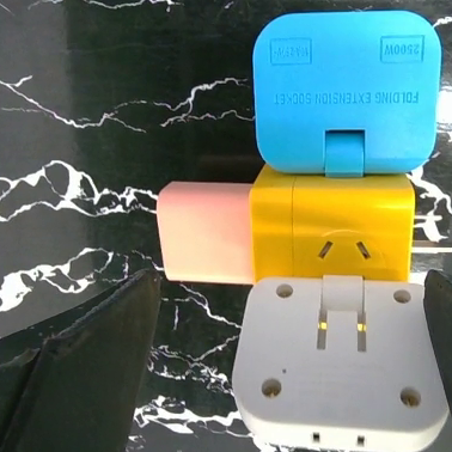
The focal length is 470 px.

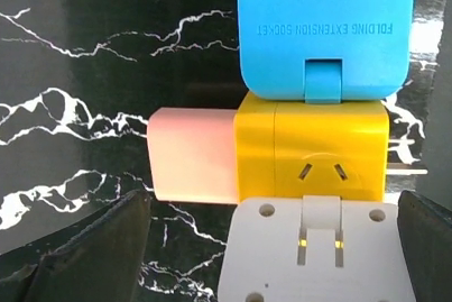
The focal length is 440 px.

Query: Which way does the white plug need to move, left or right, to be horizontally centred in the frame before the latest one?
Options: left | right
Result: left
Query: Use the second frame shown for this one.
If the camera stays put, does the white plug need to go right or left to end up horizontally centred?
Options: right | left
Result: left
